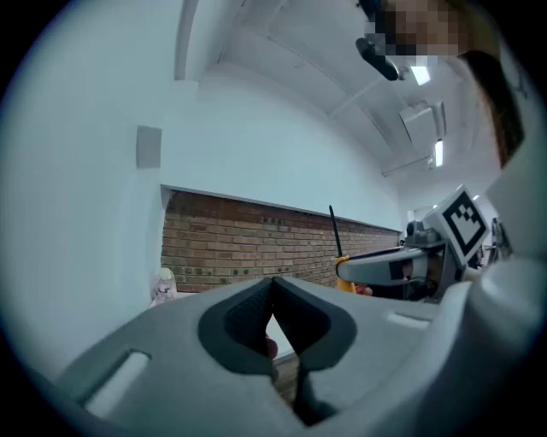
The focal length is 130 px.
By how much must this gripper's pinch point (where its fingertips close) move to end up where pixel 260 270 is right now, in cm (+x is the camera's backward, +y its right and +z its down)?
(-85.6, -10.7, 37.3)

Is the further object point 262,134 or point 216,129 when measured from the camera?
point 262,134

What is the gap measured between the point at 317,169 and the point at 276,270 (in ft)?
3.474

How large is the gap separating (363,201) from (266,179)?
5.344 feet

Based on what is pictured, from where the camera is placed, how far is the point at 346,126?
1.913 meters

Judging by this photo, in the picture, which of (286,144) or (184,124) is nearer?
(184,124)

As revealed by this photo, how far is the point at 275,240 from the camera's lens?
3.514 ft

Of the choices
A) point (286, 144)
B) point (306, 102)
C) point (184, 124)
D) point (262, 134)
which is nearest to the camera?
point (184, 124)

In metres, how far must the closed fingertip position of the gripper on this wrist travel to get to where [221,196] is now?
0.807

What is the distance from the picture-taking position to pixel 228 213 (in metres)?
0.916

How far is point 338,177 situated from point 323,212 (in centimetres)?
59.6

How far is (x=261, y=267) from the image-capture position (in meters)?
0.979

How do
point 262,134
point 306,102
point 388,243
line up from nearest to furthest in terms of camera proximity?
point 262,134
point 306,102
point 388,243

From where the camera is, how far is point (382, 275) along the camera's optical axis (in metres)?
0.107

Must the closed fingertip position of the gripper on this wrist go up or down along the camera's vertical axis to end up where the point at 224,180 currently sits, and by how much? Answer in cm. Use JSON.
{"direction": "up", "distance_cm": 28.9}

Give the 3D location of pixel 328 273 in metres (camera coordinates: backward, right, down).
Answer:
(-1.331, 0.632, 0.646)

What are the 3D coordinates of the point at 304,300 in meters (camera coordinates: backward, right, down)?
(-0.069, 0.019, 0.051)

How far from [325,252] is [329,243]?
12.1 centimetres

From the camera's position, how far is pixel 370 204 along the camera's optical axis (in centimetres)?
185.4

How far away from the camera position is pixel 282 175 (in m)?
1.016

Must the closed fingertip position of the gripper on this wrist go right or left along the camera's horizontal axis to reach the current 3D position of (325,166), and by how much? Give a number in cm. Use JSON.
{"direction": "right", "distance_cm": 57.8}

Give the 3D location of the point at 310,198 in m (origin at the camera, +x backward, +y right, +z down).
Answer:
(-1.134, 0.342, -0.167)

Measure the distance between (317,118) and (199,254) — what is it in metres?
2.102

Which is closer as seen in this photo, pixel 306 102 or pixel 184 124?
pixel 184 124

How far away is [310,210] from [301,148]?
2.067ft

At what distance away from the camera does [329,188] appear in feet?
4.283

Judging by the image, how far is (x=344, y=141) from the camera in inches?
68.62
